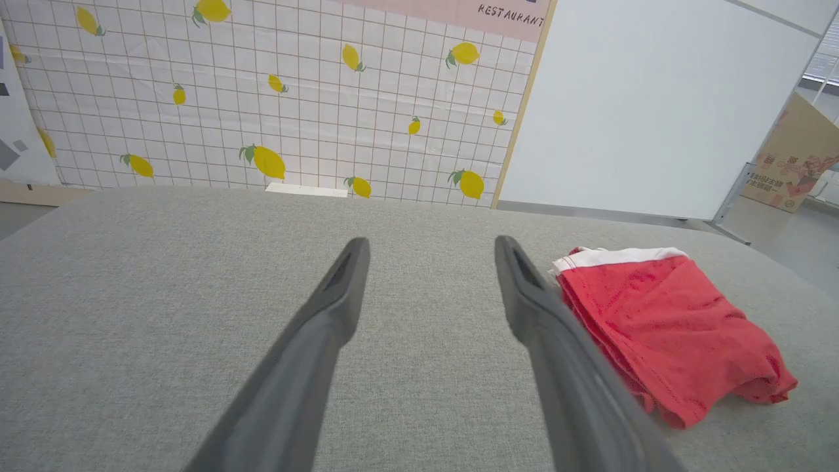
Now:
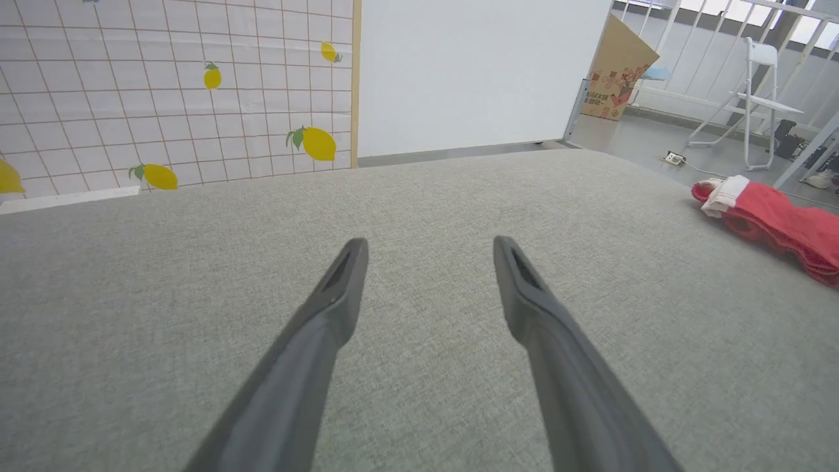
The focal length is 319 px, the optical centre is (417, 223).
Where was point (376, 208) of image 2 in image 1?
[533, 239]
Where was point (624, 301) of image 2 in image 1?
hidden
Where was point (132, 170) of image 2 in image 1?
[347, 179]
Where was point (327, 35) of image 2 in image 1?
[500, 105]
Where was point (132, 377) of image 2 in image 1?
[429, 282]
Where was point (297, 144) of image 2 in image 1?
[456, 182]
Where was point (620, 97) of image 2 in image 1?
[799, 186]
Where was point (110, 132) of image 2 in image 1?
[343, 152]
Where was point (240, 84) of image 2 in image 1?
[430, 133]
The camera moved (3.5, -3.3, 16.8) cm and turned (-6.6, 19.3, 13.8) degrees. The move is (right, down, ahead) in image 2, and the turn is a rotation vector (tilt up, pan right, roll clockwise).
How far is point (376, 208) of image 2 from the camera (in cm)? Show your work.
Match in image 1: (533, 239)
Lens distortion: small
Without the rotation = (533, 239) rotated by (6.6, -19.3, -13.8) degrees = (418, 188)
Shift in x = 418 - 376 = 42 px
Pixels from centre = 418 - 417 = 1 px
Depth = (focal length * move right - pixels from centre * move ahead) / shift = (319 * 3.5 - 1 * 16.8) / 42 = (1116.5 - 16.8) / 42 = 1099.7 / 42 = 26.2 cm
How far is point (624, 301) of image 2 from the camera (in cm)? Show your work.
Match in image 1: hidden, so can't triangulate
Depth: about 20.3 cm
